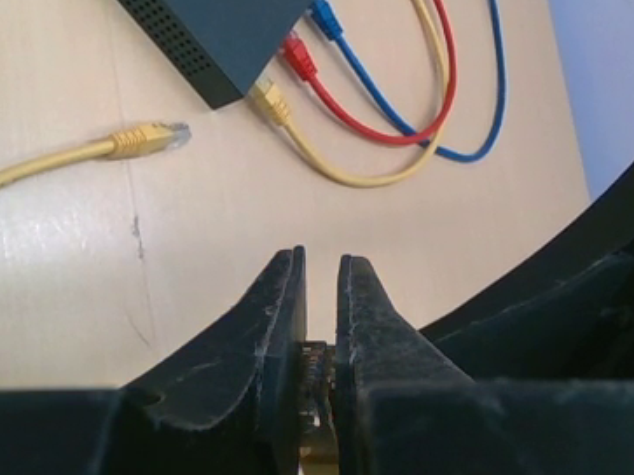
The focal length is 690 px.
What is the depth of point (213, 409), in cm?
6.8
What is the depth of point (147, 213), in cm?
31.7
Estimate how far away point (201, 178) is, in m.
0.35
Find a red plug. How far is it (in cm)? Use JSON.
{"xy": [297, 55], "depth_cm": 40.2}
